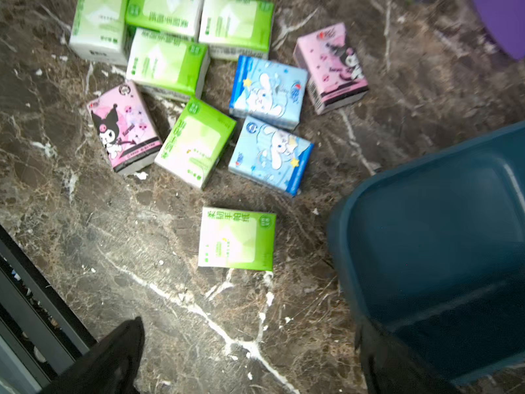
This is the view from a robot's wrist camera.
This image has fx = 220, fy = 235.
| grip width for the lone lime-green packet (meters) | 0.072 |
